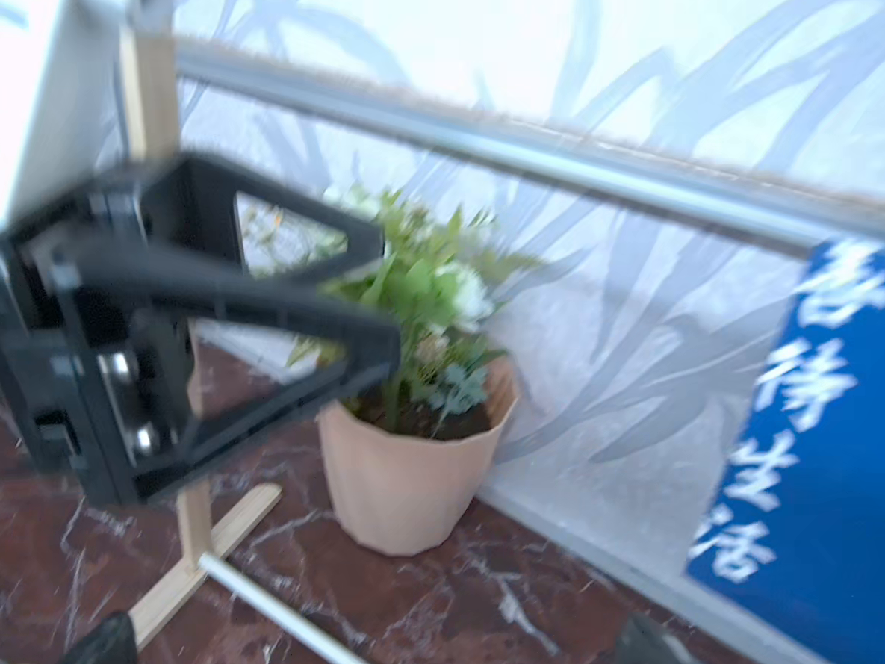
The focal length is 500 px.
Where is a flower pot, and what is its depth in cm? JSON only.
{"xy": [405, 484], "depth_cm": 46.0}
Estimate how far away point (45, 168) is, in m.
0.134
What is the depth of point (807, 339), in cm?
17.6
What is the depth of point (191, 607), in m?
0.484
